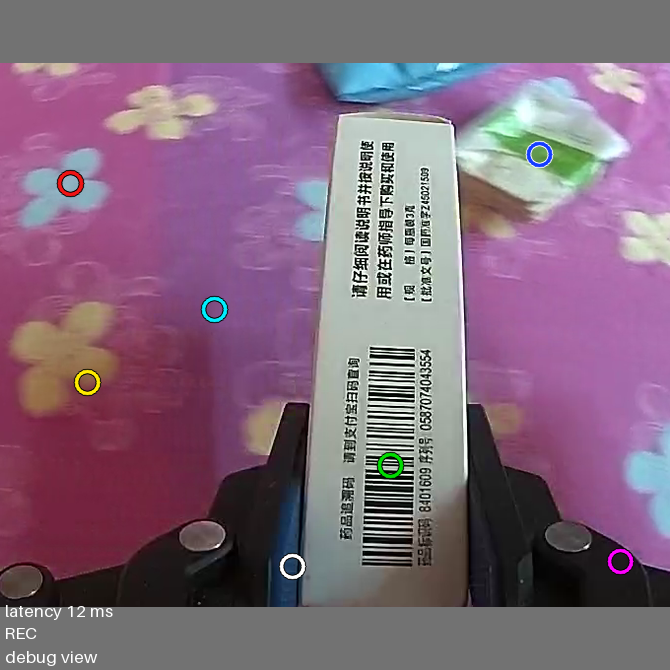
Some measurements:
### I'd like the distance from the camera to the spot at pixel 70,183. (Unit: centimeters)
22.1

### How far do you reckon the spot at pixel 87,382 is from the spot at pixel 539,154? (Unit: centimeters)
19.3

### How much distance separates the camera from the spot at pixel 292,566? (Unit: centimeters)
8.6

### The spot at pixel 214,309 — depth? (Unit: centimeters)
20.2

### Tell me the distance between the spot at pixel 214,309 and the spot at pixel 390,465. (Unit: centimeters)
11.9

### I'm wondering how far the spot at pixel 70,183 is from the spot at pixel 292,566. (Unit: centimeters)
19.1

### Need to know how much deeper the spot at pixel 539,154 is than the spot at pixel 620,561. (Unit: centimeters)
16.1

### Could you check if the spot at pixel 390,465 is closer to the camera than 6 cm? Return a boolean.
False

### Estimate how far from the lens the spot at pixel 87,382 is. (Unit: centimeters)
18.4

